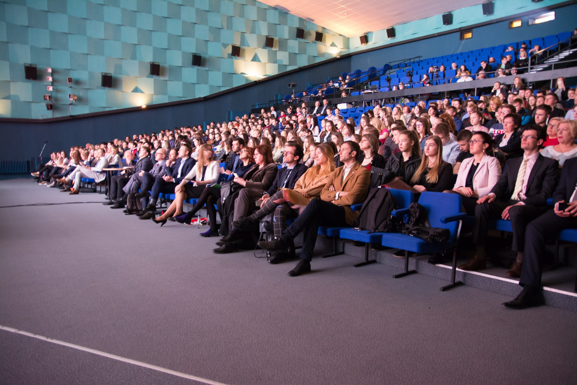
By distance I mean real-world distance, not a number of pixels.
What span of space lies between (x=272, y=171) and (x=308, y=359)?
2673 millimetres

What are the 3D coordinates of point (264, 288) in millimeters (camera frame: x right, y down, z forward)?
(-158, 632, 2717)

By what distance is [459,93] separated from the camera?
407 inches

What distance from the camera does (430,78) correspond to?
1158cm

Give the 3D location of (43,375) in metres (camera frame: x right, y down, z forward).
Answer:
(-0.97, 0.73, 1.65)

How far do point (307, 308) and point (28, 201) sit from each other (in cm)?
656

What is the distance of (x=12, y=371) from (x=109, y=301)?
0.80m

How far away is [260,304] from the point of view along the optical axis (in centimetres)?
243

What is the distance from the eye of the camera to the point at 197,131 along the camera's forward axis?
12.3m

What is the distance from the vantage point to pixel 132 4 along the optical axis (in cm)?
1376

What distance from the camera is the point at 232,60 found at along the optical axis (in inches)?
632

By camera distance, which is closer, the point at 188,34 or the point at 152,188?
the point at 152,188

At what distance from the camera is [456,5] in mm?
13867

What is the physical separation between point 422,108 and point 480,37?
7.79 m

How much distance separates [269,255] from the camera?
349 centimetres

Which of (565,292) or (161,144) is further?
(161,144)

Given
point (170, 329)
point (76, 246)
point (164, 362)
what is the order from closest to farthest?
1. point (164, 362)
2. point (170, 329)
3. point (76, 246)

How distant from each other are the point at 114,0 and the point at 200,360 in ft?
47.9

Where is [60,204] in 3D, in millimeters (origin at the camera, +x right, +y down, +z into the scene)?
(-3725, 193, 6766)

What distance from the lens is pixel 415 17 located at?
49.8ft

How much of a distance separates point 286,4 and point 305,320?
15.9 metres

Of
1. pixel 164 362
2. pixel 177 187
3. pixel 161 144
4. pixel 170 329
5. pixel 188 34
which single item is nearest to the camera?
pixel 164 362

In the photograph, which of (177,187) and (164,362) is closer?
(164,362)
